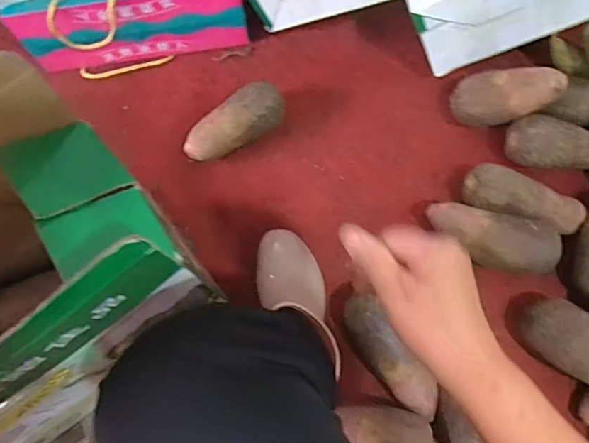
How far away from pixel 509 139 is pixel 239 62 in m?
0.432

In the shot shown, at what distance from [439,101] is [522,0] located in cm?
18.7

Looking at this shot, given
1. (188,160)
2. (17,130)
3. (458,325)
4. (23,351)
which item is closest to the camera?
(23,351)

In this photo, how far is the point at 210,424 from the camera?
0.866ft

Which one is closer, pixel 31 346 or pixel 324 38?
pixel 31 346

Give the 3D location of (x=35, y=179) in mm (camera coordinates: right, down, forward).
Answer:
(-191, -31, 354)

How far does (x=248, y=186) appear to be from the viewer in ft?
2.360

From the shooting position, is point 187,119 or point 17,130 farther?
point 187,119

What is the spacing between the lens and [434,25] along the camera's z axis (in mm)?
639

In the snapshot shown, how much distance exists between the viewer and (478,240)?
0.622m

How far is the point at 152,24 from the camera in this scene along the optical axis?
715 millimetres

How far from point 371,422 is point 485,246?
266mm

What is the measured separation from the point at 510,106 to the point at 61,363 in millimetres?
628

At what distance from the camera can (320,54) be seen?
776 mm

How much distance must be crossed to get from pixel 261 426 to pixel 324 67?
0.633m

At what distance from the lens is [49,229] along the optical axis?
0.305 metres

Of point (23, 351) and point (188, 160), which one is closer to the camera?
point (23, 351)

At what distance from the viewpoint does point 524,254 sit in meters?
0.637

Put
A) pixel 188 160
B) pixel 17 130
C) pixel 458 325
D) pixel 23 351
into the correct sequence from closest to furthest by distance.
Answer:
pixel 23 351 → pixel 458 325 → pixel 17 130 → pixel 188 160

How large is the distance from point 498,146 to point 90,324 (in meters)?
0.651

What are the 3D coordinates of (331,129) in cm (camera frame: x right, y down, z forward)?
(5.9, -14.6, 76.5)

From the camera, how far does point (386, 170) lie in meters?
0.748

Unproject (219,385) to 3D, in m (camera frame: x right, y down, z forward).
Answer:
(-0.043, 0.093, 0.272)
